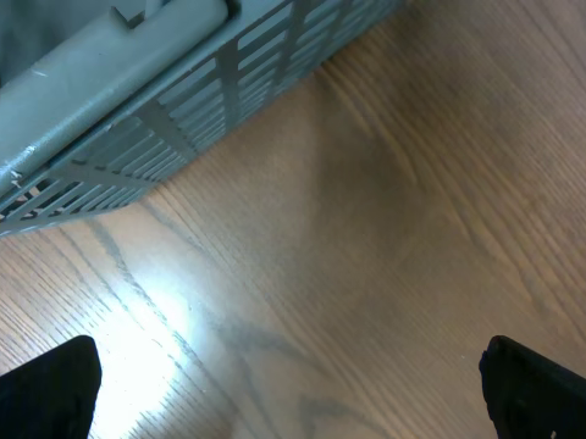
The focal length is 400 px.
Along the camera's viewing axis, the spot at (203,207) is 36 centimetres out.
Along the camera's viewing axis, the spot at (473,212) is 38 centimetres out.
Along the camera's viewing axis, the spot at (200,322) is 36 centimetres out.
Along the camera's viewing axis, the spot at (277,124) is 37 centimetres out.
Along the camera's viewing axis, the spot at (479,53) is 39 centimetres out.
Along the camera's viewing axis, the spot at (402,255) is 37 centimetres out.
